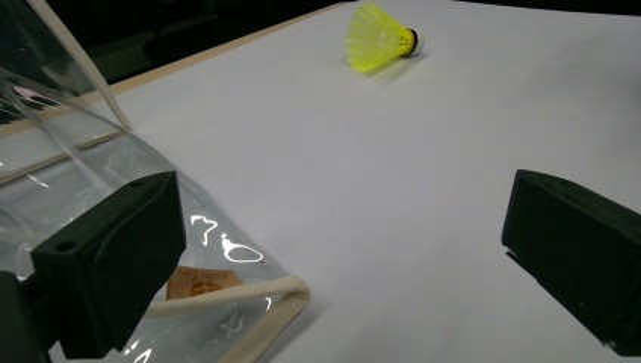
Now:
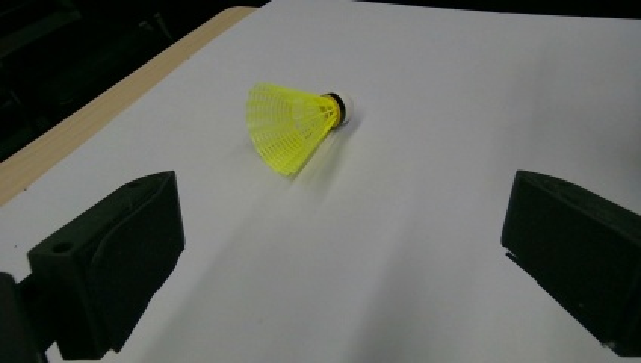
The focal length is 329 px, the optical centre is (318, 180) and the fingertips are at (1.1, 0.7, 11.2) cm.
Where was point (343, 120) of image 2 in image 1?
[413, 51]
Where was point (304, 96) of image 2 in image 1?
[392, 23]
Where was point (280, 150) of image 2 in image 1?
[363, 61]
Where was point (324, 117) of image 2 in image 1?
[400, 44]
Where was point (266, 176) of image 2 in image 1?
[349, 76]
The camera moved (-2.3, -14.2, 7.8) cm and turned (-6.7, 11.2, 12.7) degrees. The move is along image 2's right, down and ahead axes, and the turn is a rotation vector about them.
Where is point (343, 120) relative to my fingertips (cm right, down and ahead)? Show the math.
Same point in image 1: (413, 51)
Lens distortion: small
Corrected for the turn = (413, 51) rotated by (6.7, -11.2, -12.7) degrees = (315, -3)
Shift in y = -3 - 120 = -123 px
Pixels from centre = -3 - 180 = -183 px
Depth = (focal length * move down - pixels from centre * move ahead) / shift = (329 * (-14.2) - (-183) * 7.8) / (-123) = (-4671.8 - (-1427.4)) / (-123) = -3244.4 / (-123) = 26.4 cm
Right of the camera = (x - centre x) * depth / focal length = (343 - 318) * 26.4 / 329 = 2.0 cm
Down from the camera = (y - centre y) * depth / focal length = (120 - 180) * 26.4 / 329 = -4.8 cm
Offset = (right, down, depth) - fingertips = (2.0, -4.8, 26.4) - (1.1, 0.7, 11.2) = (0.9, -5.5, 15.2) cm
Between the fingers? no
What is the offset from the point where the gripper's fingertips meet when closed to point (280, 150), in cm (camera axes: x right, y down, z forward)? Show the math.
Same point in image 1: (363, 61)
Lens distortion: small
Corrected for the turn = (363, 61) rotated by (6.7, -11.2, -12.7) degrees = (266, 15)
Shift in y = 15 - 150 = -135 px
Pixels from centre = 15 - 180 = -165 px
Depth = (focal length * move down - pixels from centre * move ahead) / shift = (329 * (-14.2) - (-165) * 7.8) / (-135) = (-4671.8 - (-1287)) / (-135) = -3384.8 / (-135) = 25.1 cm
Right of the camera = (x - centre x) * depth / focal length = (280 - 318) * 25.1 / 329 = -2.9 cm
Down from the camera = (y - centre y) * depth / focal length = (150 - 180) * 25.1 / 329 = -2.3 cm
Offset = (right, down, depth) - fingertips = (-2.9, -2.3, 25.1) - (1.1, 0.7, 11.2) = (-4.0, -3.0, 13.9) cm
Between the fingers? no
